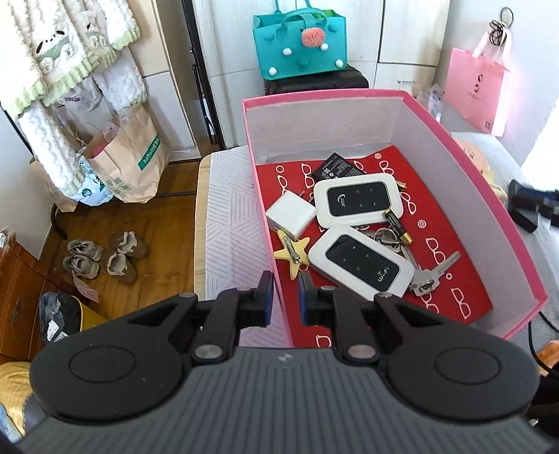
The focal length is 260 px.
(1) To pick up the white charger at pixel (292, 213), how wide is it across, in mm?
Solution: About 43mm across.
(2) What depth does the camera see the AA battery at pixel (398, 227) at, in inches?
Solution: The AA battery at pixel (398, 227) sits about 9.9in away.
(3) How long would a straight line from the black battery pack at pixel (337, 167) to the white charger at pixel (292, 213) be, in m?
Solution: Around 0.094m, point to point.
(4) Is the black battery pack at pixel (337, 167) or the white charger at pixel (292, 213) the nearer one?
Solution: The white charger, it seems.
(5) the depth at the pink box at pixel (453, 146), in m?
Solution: Looks like 0.220m.
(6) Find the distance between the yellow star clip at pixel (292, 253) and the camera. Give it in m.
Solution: Close to 0.247m.
